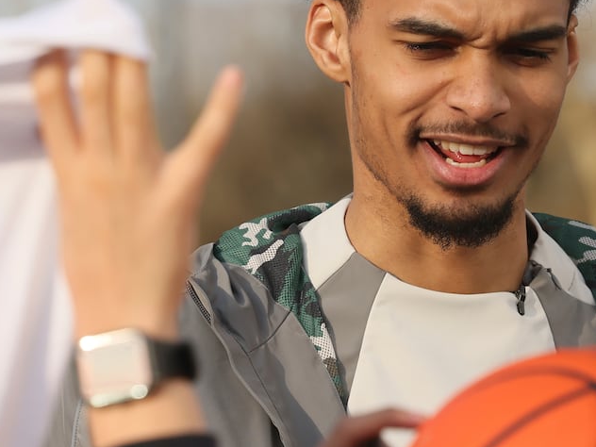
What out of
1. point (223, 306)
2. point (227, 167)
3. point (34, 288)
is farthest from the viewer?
point (227, 167)

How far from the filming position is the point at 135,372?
6.82 feet

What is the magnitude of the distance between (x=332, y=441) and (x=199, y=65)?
115ft

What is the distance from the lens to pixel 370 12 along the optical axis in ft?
11.4

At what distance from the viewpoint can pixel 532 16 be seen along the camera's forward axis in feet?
10.9

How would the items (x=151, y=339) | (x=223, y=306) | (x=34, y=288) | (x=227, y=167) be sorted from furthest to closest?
(x=227, y=167) > (x=223, y=306) > (x=34, y=288) > (x=151, y=339)

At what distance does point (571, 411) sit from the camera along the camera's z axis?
2.23 metres

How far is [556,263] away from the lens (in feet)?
11.6

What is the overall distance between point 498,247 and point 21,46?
4.90ft

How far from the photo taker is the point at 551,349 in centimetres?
339

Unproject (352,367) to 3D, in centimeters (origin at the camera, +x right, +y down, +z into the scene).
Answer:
(11, 28, 328)

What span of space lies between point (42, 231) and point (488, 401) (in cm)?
72

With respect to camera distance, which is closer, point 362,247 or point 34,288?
point 34,288

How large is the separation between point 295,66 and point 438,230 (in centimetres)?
2840

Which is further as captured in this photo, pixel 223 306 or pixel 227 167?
pixel 227 167

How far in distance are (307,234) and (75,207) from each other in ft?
4.81

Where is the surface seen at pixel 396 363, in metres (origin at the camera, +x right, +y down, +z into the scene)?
(0.20, 0.28, 3.29)

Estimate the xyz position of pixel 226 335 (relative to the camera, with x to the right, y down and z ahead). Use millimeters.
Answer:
(-131, 206, 3066)

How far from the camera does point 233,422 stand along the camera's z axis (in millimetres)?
3009

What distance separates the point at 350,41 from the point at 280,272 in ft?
1.76

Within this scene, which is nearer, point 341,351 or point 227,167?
point 341,351

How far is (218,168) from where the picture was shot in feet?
93.7

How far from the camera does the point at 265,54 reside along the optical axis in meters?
33.5
